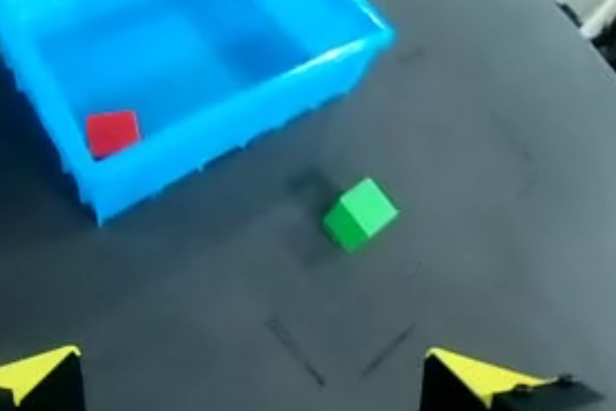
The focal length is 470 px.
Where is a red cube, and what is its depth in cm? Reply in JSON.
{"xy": [112, 130], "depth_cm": 25.3}
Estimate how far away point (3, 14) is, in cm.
22.5
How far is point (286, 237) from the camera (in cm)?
28.9
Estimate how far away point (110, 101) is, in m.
0.30
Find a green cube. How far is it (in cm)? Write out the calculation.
Location: (358, 217)
Edges: (332, 237), (385, 193)
Size in pixels = √((385 − 332)² + (237 − 193)²) = 69 px
Physical size ≈ 4.3 cm
Depth = focal length × physical size / size in pixels = 470 × 4.3 / 69 = 29.3 cm
